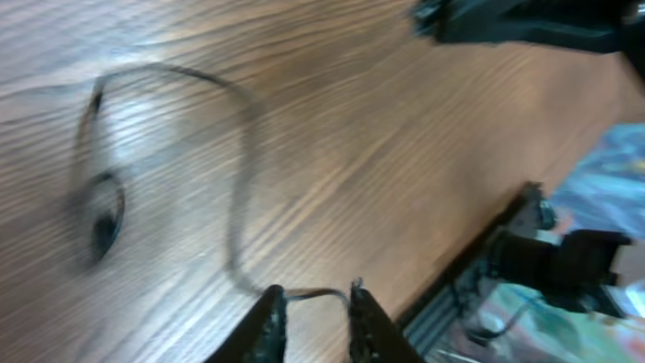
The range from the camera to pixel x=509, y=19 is 97mm.
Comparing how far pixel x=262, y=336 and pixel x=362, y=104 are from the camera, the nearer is pixel x=262, y=336.
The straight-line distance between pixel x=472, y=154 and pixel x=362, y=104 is 199mm.
